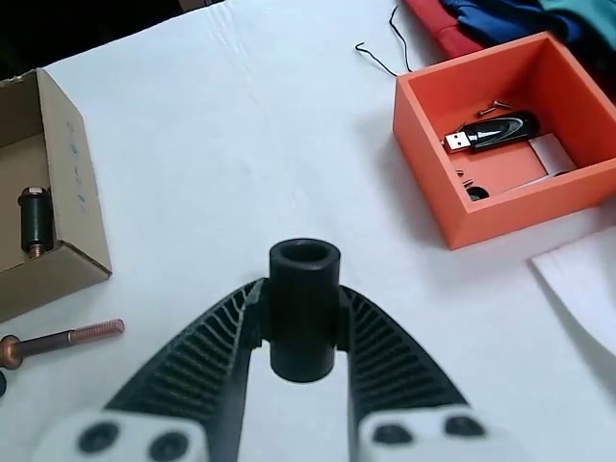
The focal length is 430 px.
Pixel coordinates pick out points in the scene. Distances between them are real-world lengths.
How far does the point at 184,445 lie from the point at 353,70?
1.031 feet

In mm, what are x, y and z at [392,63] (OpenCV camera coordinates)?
(58, -130, 336)

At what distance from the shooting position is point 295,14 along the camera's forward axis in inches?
14.65

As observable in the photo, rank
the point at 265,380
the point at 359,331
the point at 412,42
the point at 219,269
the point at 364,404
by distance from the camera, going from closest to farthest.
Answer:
the point at 364,404 → the point at 359,331 → the point at 265,380 → the point at 219,269 → the point at 412,42

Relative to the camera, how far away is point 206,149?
0.321 meters

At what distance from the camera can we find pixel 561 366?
22.8cm

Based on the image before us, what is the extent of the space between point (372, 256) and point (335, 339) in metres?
0.140

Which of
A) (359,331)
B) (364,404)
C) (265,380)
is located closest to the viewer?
(364,404)

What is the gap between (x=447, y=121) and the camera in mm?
301

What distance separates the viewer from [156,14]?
836 mm

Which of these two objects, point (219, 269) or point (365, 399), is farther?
point (219, 269)

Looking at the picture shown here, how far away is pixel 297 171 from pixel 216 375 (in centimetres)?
22.3

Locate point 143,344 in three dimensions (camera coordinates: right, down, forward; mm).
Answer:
(-104, 68, 262)

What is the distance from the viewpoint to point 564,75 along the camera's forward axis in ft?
0.859

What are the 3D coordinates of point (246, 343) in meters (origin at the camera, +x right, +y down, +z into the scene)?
(-0.018, 0.029, 0.113)

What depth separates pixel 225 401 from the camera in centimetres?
8.7

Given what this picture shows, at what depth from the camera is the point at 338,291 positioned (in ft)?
0.434

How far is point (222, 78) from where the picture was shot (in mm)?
351

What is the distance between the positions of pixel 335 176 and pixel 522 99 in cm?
13.9

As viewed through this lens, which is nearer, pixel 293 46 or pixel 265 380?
pixel 265 380

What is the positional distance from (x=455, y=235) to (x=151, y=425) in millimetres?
204

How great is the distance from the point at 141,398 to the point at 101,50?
0.384 meters
